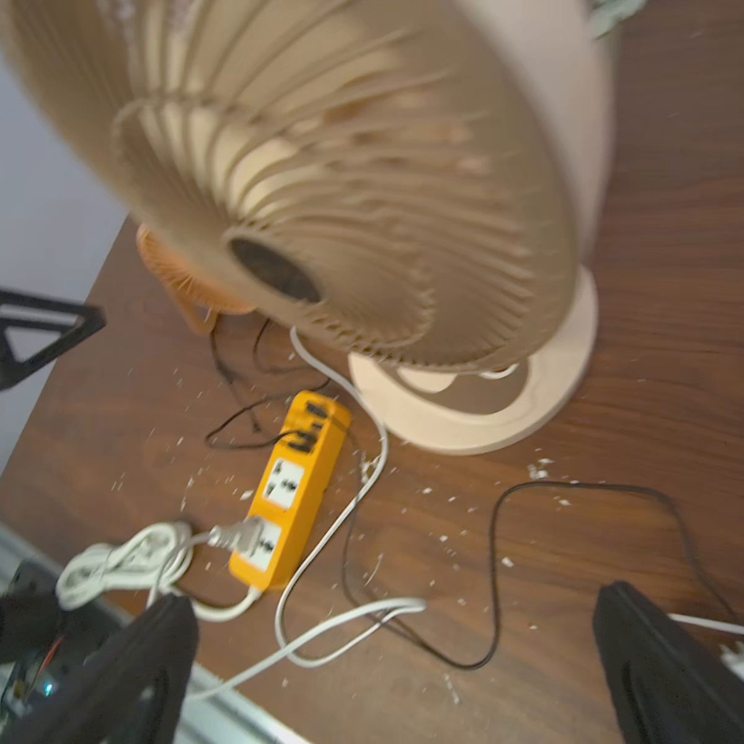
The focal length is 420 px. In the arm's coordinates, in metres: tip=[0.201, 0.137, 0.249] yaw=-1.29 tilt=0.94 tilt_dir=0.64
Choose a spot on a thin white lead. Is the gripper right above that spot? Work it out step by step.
Thin white lead: pixel (400, 606)
Where the gripper would land: (524, 580)
Error right in the picture ~ -0.093 m
Error up in the picture ~ -0.018 m
Picture right, in the arm's axes = (cos(yaw), sin(yaw)) = (cos(-1.29), sin(-1.29)) = (0.277, -0.961)
Picture up, in the arm's axes = (-sin(yaw), cos(yaw)) = (0.961, 0.277)
Move = error right * picture right + error up * picture up = -0.093 * (0.277, -0.961) + (-0.018) * (0.961, 0.277) = (-0.043, 0.084) m
New position = tip + move = (0.201, 0.137) + (-0.043, 0.084) = (0.158, 0.221) m
Distance to move = sqrt((-0.043)**2 + 0.084**2) = 0.094 m
Lined up (within 0.02 m)? 0.094 >= 0.02, so no
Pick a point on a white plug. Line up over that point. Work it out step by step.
White plug: pixel (240, 535)
Where the gripper would land: (524, 580)
Error right in the picture ~ -0.216 m
Error up in the picture ~ 0.028 m
Picture right, in the arm's axes = (cos(yaw), sin(yaw)) = (cos(-1.29), sin(-1.29)) = (0.277, -0.961)
Picture up, in the arm's axes = (-sin(yaw), cos(yaw)) = (0.961, 0.277)
Move = error right * picture right + error up * picture up = -0.216 * (0.277, -0.961) + 0.028 * (0.961, 0.277) = (-0.033, 0.215) m
New position = tip + move = (0.201, 0.137) + (-0.033, 0.215) = (0.168, 0.352) m
Distance to move = sqrt((-0.033)**2 + 0.215**2) = 0.218 m
Lined up before moving (within 0.02 m)? 0.218 >= 0.02, so no
